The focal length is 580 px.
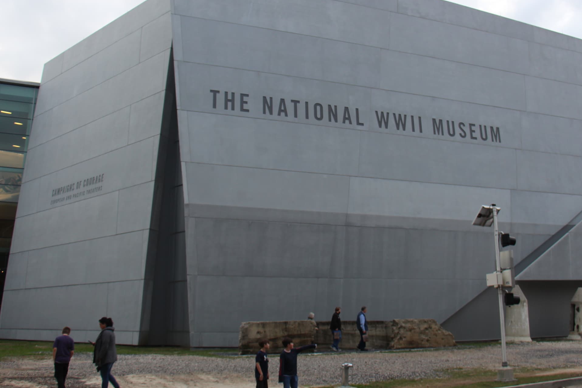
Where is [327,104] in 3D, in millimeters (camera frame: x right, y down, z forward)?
(1503, -3684, 23781)

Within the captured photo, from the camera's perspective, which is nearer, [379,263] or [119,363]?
[119,363]

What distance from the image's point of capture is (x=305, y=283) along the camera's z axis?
2276cm

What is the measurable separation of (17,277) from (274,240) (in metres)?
17.7

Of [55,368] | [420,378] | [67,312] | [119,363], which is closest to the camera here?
[55,368]

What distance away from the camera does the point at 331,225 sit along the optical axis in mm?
23123

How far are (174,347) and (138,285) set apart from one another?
2.91 metres

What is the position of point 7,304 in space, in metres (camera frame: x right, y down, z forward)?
(-15.48, 6.00, 32.90)

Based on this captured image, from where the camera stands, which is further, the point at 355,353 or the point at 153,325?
the point at 153,325

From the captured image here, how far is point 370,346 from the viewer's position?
71.8ft

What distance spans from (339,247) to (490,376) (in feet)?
31.1

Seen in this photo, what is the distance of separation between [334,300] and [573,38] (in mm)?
19196

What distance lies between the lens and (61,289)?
94.8ft

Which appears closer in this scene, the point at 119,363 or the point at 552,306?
the point at 119,363

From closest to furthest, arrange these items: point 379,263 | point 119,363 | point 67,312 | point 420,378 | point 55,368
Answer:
1. point 55,368
2. point 420,378
3. point 119,363
4. point 379,263
5. point 67,312

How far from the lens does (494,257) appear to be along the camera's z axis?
25.8 metres

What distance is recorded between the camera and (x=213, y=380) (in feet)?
47.7

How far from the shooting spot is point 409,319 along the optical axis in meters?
22.3

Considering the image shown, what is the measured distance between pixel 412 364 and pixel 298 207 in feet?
26.2

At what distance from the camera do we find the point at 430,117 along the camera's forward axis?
25398 mm

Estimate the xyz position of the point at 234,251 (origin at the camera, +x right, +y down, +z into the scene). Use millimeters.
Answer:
(-2089, 2147, 21938)

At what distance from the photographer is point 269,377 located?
12459mm

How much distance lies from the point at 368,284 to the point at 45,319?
54.6 feet
